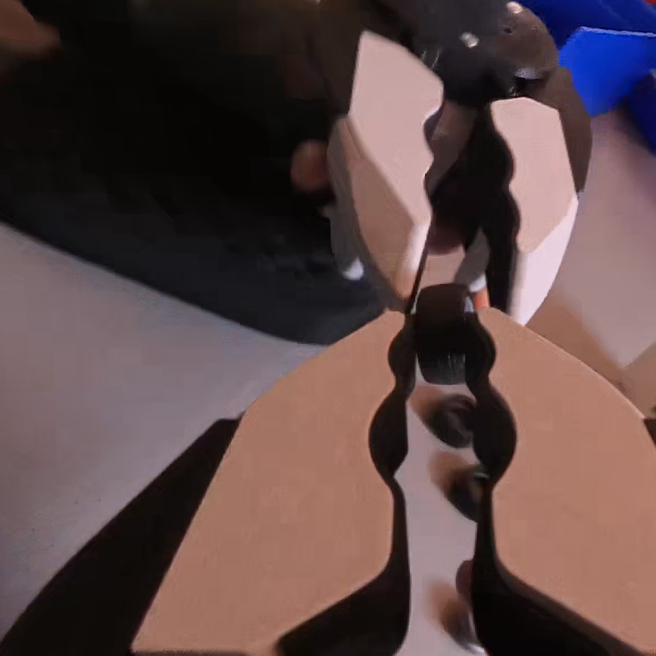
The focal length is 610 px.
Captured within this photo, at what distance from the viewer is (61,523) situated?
193 millimetres

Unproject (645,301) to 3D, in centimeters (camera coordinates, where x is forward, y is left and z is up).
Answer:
(42.2, -24.0, 1.9)

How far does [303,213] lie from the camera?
0.298 metres

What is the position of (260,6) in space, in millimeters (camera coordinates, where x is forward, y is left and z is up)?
(288, 25, 141)

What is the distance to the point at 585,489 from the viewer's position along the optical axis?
76mm

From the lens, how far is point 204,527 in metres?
0.080

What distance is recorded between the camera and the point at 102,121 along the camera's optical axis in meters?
0.285

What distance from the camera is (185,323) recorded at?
256 millimetres

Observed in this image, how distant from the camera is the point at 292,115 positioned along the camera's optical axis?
0.290 m

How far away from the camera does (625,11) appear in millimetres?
619

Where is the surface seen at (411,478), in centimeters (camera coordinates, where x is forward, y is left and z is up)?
(24.6, -3.6, -6.2)

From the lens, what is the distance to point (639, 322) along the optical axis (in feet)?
1.312
